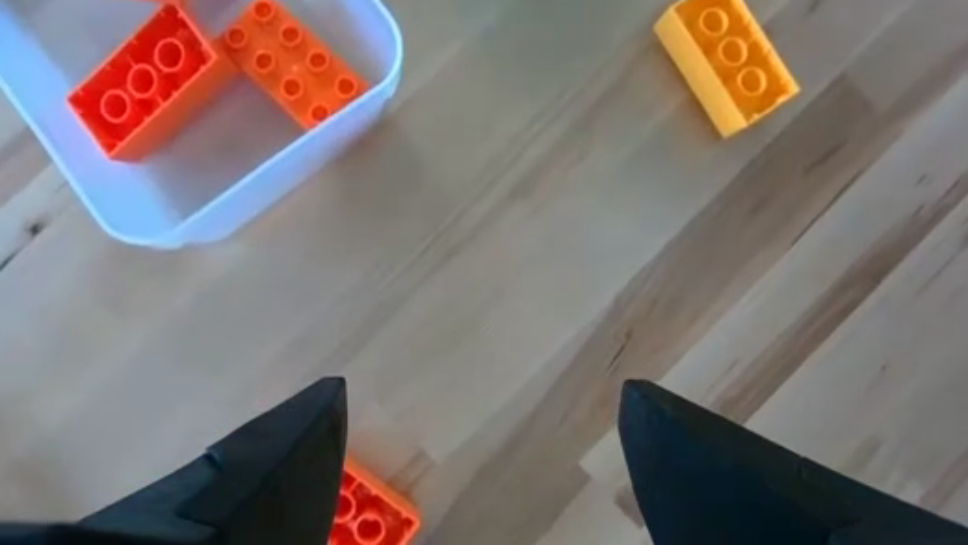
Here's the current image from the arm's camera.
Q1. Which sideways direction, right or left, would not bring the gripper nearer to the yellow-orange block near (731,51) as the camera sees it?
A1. Left

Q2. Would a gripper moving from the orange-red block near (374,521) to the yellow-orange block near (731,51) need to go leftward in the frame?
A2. No

